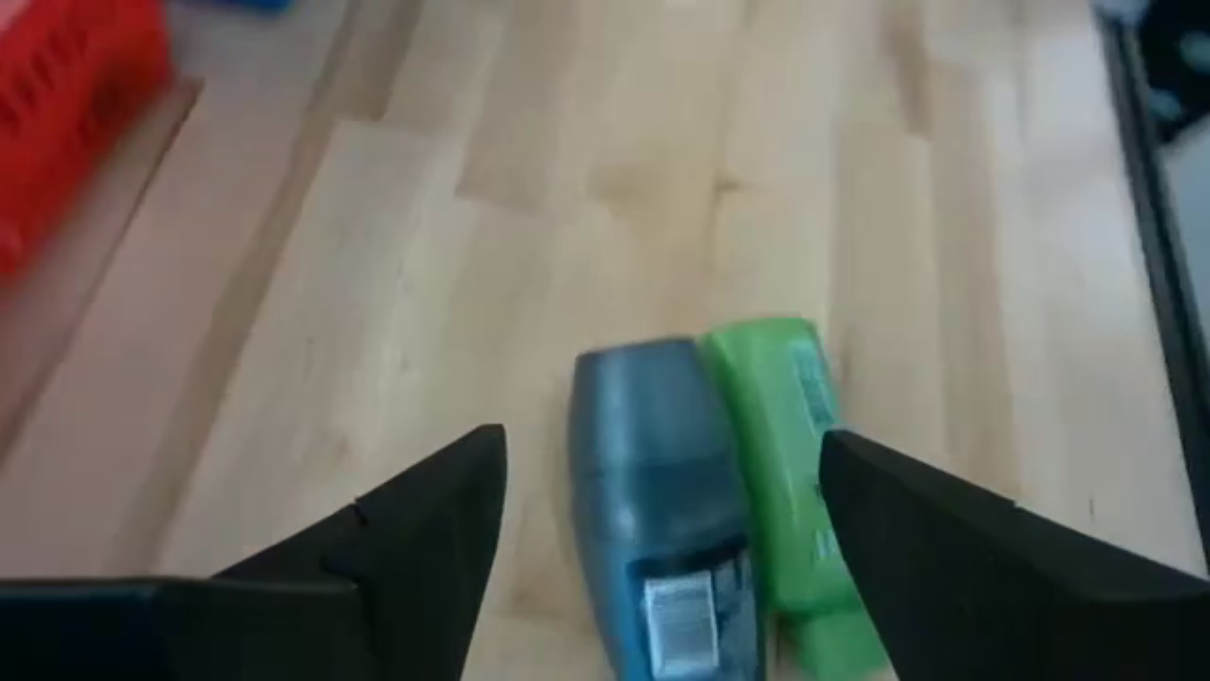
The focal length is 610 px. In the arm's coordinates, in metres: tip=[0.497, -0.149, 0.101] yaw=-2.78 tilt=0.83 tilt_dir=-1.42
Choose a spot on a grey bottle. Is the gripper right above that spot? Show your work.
Grey bottle: at (653, 502)
Going straight down, the gripper lands at: (574, 539)
Error right in the picture: about 0.013 m
Error up in the picture: about 0.003 m
Picture right, in the arm's axes = (cos(yaw), sin(yaw)) = (cos(-2.78), sin(-2.78)) = (-0.935, -0.354)
Picture up, in the arm's axes = (-sin(yaw), cos(yaw)) = (0.354, -0.935)
Move = error right * picture right + error up * picture up = 0.013 * (-0.935, -0.354) + 0.003 * (0.354, -0.935) = (-0.011, -0.007) m
New position = tip + move = (0.497, -0.149) + (-0.011, -0.007) = (0.486, -0.156) m
Distance to move = sqrt((-0.011)^2 + (-0.007)^2) = 0.013 m
Lined up (within 0.02 m)? 0.013 < 0.02, so yes
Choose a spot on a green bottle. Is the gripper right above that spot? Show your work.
Green bottle: at (785, 483)
Going straight down, the gripper lands at: (574, 539)
Error right in the picture: about 0.055 m
Error up in the picture: about 0.011 m
Picture right, in the arm's axes = (cos(yaw), sin(yaw)) = (cos(-2.78), sin(-2.78)) = (-0.935, -0.354)
Picture up, in the arm's axes = (-sin(yaw), cos(yaw)) = (0.354, -0.935)
Move = error right * picture right + error up * picture up = 0.055 * (-0.935, -0.354) + 0.011 * (0.354, -0.935) = (-0.048, -0.030) m
New position = tip + move = (0.497, -0.149) + (-0.048, -0.030) = (0.449, -0.179) m
Distance to move = sqrt((-0.048)^2 + (-0.030)^2) = 0.057 m
Lined up (within 0.02 m)? 0.057 >= 0.02, so no
